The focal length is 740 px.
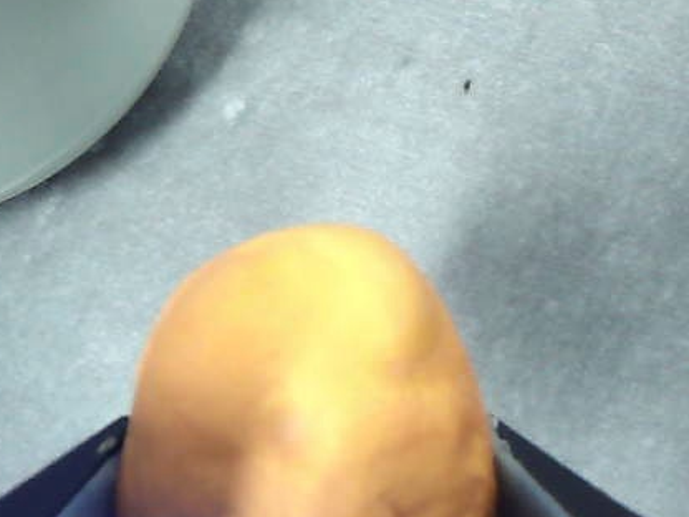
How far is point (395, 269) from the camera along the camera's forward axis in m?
0.111

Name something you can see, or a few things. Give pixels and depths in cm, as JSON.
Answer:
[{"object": "oval orange-brown potato", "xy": [302, 444], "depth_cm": 8.8}]

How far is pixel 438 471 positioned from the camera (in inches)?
3.80

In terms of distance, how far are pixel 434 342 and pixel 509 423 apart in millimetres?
161

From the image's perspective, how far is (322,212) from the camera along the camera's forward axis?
0.275 m

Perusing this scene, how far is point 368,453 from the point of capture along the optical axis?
0.090 metres

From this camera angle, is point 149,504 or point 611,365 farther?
point 611,365

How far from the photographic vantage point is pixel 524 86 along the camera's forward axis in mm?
275

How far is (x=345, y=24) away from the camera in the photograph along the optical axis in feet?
0.941

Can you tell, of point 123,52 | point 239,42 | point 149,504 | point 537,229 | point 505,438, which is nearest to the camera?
point 149,504

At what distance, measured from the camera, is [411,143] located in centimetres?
27.6

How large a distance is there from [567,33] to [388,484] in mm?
228

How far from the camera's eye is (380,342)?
0.324ft

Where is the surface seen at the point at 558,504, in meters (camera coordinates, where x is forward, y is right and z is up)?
(0.098, 0.028, -0.032)

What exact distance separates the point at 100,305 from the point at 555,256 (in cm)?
16.7

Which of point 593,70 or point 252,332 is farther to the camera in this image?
point 593,70

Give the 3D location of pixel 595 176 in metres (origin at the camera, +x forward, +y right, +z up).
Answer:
(0.267, 0.087, 0.028)
